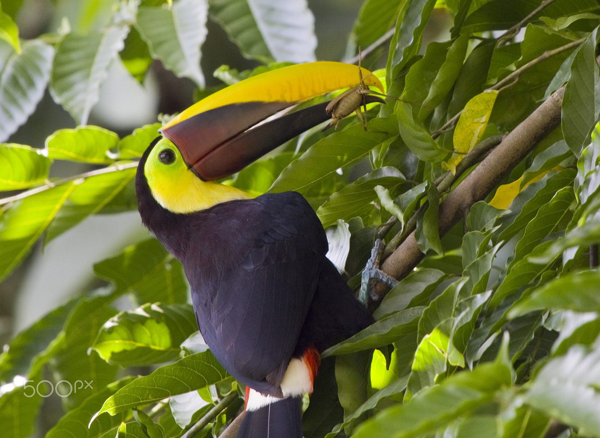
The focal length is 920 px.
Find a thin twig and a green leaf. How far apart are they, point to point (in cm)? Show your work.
Thin twig: at (508, 79), depth ≈ 73.0 cm
Green leaf: at (167, 382), depth ≈ 71.4 cm
Gap in the image plane ≈ 35.9 cm
Depth gap = 73.0 − 71.4 = 1.6 cm
Total distance = √(gap in the image plane² + depth gap²) = √(35.9² + 1.6²) = 35.9 cm
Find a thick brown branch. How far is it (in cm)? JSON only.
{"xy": [482, 180], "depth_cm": 70.0}
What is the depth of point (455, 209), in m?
0.717
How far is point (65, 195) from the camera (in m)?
0.939
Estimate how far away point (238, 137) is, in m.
0.865
